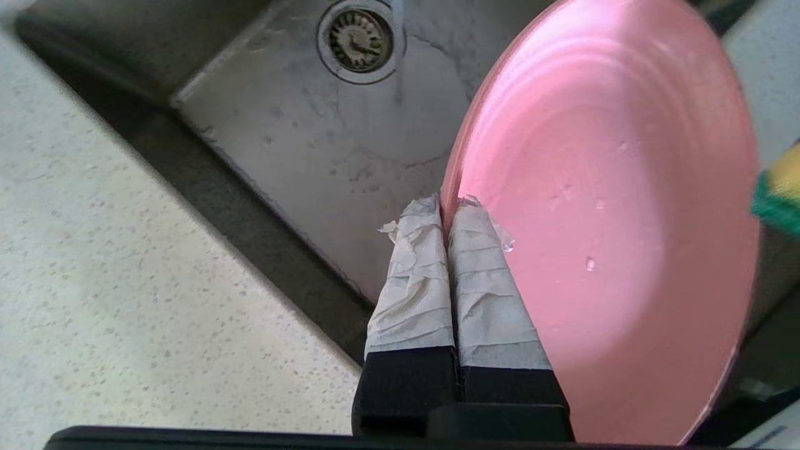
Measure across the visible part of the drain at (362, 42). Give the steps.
Physical size ≈ 10.8 cm
Opposite edges: (317, 42), (392, 42)
Apparent size = 392 - 317 = 75 px
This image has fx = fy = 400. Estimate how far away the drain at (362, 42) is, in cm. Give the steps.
Distance = focal length · physical size / apparent size = 400 · 10.8 / 75 = 57.6 cm
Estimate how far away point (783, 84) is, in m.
0.355
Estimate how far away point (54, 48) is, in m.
0.342
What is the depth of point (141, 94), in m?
0.472
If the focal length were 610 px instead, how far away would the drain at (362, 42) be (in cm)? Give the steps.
Distance = focal length · physical size / apparent size = 610 · 10.8 / 75 = 87.8 cm
